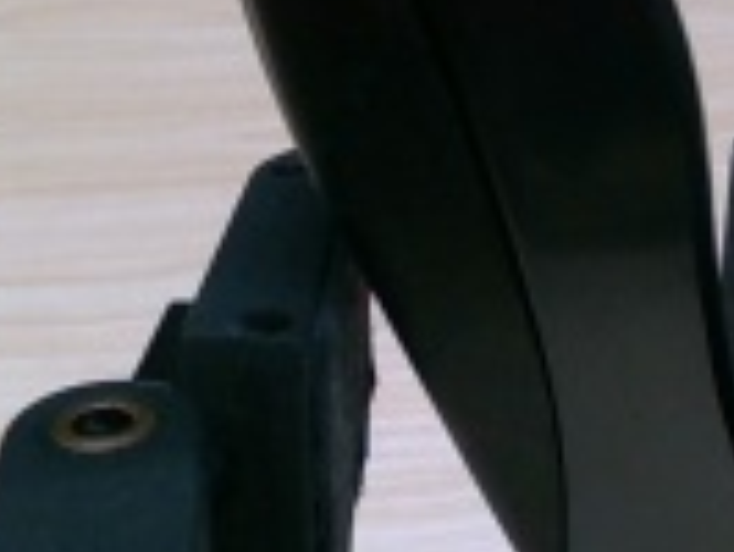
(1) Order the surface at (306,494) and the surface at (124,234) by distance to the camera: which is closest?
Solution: surface at (306,494)
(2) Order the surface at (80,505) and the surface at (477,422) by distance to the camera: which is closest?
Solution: surface at (80,505)
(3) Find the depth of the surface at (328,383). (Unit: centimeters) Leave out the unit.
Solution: 8.3
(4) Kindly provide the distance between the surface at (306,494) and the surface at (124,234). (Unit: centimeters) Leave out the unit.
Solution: 26.8
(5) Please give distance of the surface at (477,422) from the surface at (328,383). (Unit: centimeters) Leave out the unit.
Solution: 1.6
